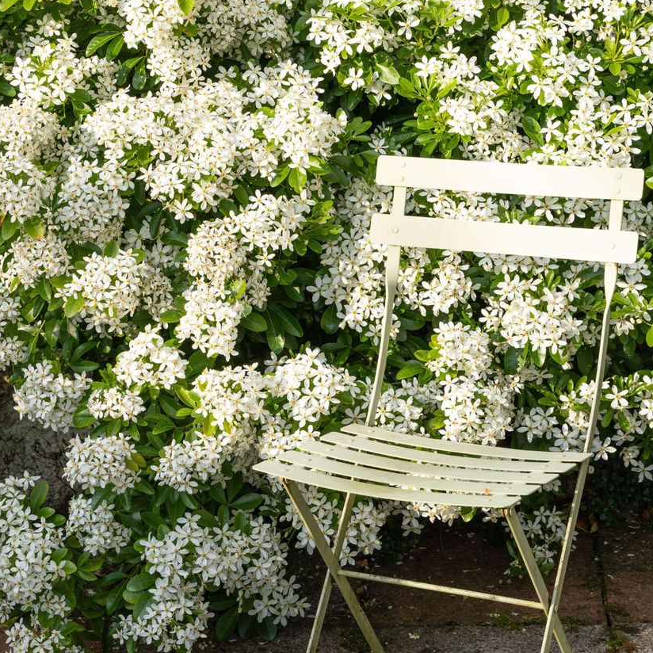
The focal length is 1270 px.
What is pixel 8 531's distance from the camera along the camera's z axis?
10.5 feet

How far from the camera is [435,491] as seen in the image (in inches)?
121

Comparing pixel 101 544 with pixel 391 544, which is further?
pixel 391 544

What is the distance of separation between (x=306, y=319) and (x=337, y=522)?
613 millimetres

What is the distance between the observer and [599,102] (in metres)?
3.40

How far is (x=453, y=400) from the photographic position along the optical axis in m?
3.23

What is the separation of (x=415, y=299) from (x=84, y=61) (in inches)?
45.5

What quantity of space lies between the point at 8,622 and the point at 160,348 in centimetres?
82

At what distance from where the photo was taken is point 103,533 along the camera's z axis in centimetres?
322

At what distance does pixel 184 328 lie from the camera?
3.27m

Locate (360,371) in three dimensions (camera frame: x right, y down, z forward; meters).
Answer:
(0.09, 0.12, 3.45)

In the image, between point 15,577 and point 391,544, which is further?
point 391,544

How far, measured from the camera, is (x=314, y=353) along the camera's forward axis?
325 cm

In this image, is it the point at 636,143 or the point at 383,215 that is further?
the point at 636,143

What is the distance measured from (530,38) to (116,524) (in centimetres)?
167

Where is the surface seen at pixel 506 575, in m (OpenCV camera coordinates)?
(0.53, 0.74, 3.71)

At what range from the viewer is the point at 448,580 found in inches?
145

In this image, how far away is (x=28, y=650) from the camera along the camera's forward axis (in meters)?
3.16

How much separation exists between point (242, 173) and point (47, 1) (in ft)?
2.69

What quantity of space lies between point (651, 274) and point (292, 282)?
96 cm

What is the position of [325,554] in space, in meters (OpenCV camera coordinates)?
(0.00, 0.50, 2.80)
